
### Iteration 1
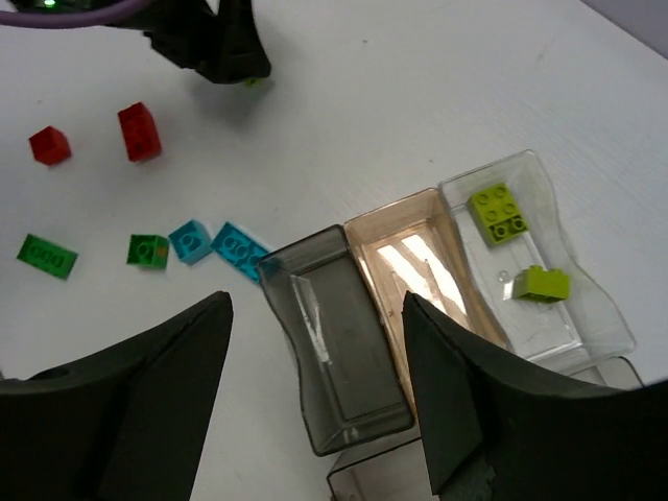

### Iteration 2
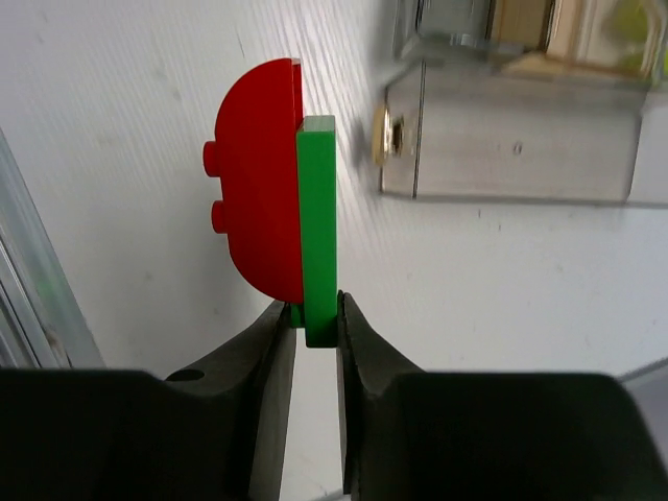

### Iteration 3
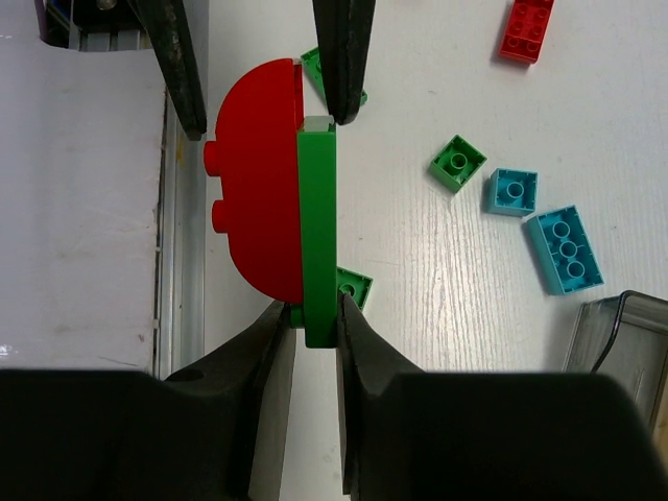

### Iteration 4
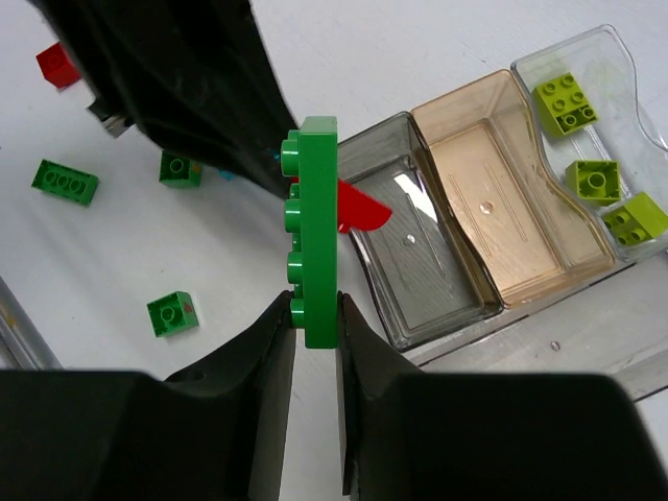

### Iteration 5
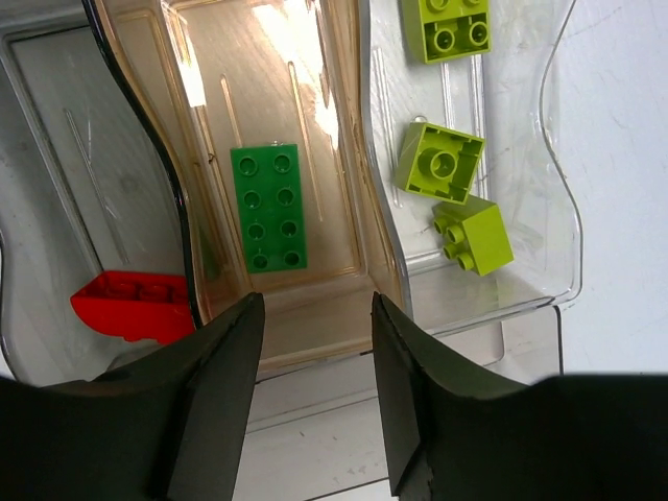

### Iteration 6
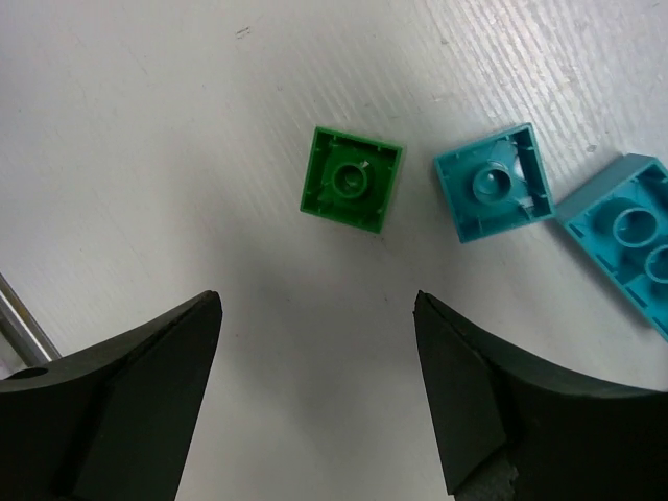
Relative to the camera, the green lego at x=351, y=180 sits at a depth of 15.1 cm.
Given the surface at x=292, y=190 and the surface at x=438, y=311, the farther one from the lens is the surface at x=292, y=190.
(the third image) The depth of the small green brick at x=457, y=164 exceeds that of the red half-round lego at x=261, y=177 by 23.5 cm.
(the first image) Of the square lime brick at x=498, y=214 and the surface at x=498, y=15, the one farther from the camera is the surface at x=498, y=15.
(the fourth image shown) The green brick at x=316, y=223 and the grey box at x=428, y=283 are 25.5 cm apart.
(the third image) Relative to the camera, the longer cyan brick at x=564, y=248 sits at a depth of 32.2 cm.
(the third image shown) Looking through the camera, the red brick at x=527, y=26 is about 34.1 cm away.
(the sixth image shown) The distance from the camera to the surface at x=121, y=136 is 19.0 cm.
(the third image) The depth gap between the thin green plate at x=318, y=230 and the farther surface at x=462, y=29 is 25.7 cm.
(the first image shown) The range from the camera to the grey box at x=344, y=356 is 37.1 cm.
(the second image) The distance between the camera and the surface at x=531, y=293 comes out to 34.4 cm.
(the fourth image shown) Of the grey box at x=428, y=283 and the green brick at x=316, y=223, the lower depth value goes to the green brick.
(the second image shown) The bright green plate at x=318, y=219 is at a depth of 10.6 cm.
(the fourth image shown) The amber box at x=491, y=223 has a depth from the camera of 34.6 cm.
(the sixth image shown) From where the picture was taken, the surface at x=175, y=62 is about 17.2 cm away.
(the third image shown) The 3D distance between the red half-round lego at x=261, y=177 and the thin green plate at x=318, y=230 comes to 2.0 cm.
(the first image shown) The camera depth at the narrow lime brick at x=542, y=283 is 31.7 cm.
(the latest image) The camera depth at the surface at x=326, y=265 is 18.3 cm.
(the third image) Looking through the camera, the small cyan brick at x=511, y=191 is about 32.9 cm away.
